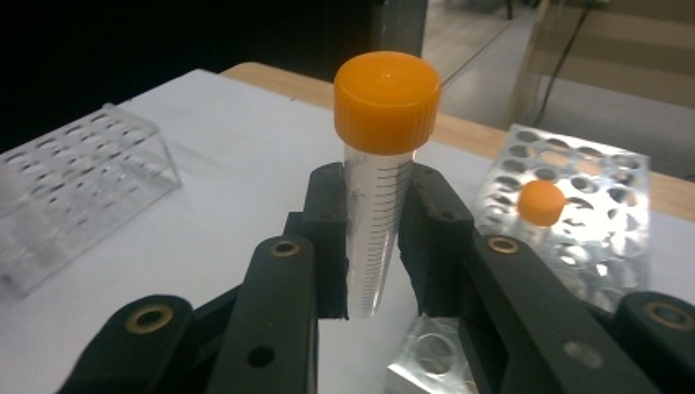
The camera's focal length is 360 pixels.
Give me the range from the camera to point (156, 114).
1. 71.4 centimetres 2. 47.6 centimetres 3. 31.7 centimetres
2.
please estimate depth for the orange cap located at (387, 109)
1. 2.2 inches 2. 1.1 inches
1.
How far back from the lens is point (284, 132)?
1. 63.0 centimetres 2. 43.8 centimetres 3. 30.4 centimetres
2.
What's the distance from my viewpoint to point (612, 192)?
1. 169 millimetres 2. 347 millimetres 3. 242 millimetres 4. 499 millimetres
3.
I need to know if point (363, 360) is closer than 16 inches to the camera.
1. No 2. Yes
2.
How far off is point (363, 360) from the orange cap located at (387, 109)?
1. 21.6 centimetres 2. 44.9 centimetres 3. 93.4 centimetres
1.
